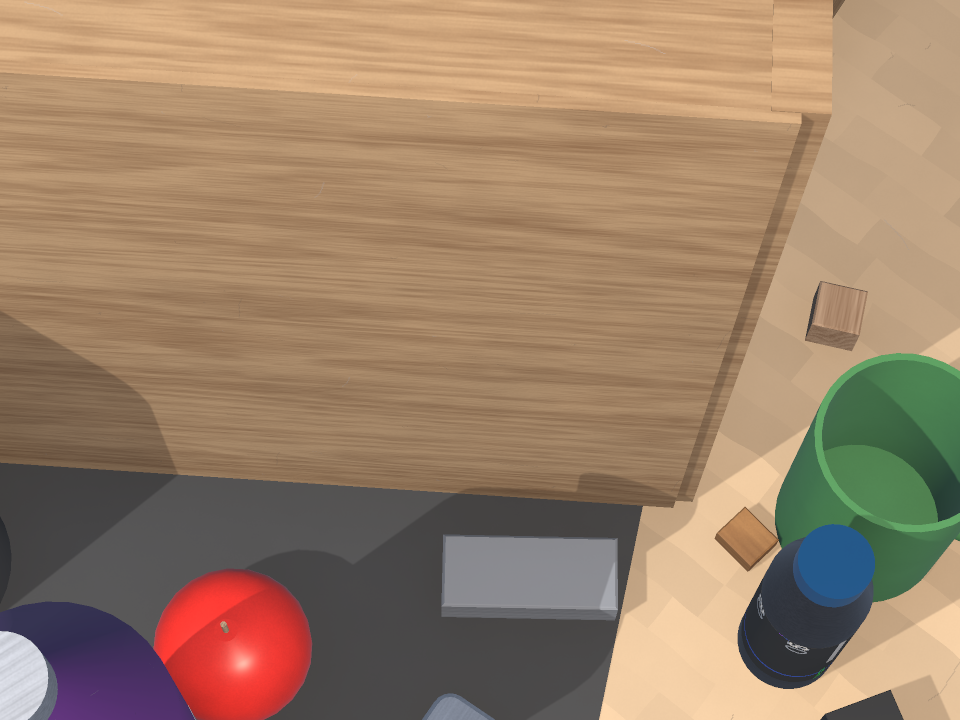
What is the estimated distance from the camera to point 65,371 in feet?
2.786

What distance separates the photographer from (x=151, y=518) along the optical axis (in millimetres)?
962

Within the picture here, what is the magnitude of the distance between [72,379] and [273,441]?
0.099 m

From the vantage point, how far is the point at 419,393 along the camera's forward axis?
2.774 feet

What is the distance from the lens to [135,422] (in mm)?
903

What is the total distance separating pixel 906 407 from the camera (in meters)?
0.920

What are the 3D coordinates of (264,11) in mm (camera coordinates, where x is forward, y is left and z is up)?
(621, 63, 102)

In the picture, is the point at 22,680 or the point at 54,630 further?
the point at 54,630

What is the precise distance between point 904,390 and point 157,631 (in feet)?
1.095

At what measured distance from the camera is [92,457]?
95.4cm

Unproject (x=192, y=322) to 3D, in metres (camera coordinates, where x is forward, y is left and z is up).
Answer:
(0.789, 0.107, 0.014)

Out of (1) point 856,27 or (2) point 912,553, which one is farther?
(1) point 856,27

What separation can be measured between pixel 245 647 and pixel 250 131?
307 mm

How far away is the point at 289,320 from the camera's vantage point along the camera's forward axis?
2.562 ft

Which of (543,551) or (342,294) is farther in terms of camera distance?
(543,551)

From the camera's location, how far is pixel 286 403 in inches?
34.16

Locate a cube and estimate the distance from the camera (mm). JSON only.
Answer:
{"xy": [836, 316], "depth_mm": 977}

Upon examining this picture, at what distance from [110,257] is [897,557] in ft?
1.164
